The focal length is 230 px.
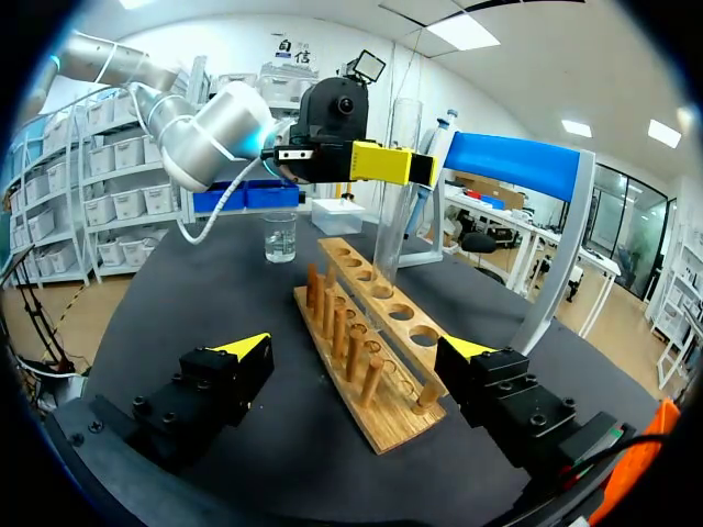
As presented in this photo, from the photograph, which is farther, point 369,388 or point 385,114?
point 385,114

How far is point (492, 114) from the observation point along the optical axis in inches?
119.38

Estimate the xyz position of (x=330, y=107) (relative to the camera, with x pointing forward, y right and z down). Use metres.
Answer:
(0.193, -0.026, -0.147)

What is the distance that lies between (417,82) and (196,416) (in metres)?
3.336

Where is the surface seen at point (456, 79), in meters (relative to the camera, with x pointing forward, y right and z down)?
(2.484, 1.507, -2.663)

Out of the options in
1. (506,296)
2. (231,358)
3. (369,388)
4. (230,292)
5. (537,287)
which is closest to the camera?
(231,358)

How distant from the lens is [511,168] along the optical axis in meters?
0.233

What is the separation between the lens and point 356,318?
0.272 meters

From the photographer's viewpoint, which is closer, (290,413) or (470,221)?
(290,413)

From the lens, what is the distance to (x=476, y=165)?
0.923 feet

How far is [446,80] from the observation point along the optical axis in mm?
2438

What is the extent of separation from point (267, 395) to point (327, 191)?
1.852 metres

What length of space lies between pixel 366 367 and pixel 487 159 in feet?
0.992

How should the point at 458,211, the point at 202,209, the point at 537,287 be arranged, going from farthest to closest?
1. the point at 458,211
2. the point at 537,287
3. the point at 202,209

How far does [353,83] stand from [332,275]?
0.712ft

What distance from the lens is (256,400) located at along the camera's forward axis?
6.50 inches

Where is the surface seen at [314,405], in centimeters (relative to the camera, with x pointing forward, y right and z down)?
(17.2, -3.7, 13.2)

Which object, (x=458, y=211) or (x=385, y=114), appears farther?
(x=458, y=211)

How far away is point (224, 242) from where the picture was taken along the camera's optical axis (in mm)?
475

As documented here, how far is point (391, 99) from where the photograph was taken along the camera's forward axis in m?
2.263

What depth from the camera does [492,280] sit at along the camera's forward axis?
0.431 m

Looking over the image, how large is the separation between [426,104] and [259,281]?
317.1 cm

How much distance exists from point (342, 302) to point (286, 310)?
7.6 centimetres
